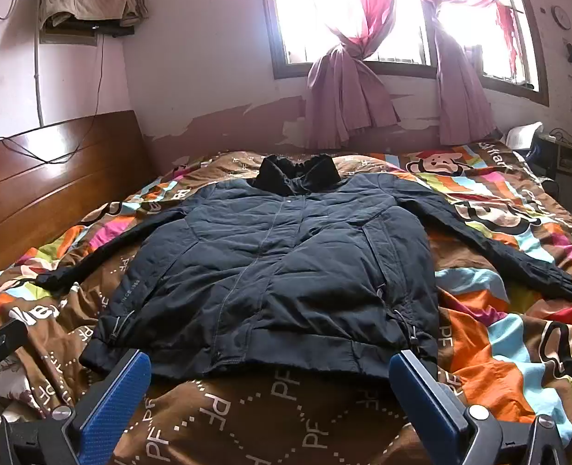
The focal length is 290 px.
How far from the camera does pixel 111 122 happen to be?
4.101ft

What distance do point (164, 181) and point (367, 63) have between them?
1.205 meters

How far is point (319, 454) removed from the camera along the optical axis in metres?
0.202

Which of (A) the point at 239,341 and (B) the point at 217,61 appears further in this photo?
(B) the point at 217,61

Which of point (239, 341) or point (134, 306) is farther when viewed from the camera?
point (134, 306)

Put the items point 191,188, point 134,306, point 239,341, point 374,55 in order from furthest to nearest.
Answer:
point 374,55, point 191,188, point 134,306, point 239,341

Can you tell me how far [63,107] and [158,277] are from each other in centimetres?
124.0

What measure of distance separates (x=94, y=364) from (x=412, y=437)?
388 millimetres

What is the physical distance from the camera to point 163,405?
231mm

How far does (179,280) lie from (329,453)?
11.95 inches

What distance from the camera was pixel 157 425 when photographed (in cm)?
20.4

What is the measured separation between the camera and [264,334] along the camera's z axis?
258 mm

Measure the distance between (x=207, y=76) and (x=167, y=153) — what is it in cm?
53.9

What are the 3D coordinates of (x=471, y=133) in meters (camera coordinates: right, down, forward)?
(0.999, -0.572, 1.240)

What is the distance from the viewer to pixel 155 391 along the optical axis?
265 mm

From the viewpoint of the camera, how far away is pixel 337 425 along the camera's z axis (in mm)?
238

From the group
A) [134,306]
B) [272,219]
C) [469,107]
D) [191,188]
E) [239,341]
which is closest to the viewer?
[239,341]

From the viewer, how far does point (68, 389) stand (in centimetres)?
26.2

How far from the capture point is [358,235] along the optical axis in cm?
42.9

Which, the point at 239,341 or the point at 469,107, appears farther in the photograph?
the point at 469,107

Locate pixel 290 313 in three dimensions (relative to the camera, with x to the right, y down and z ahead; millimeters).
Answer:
(5, 81, 277)

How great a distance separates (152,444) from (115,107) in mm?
1725

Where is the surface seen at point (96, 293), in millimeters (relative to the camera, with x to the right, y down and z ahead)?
(-372, 109, 459)
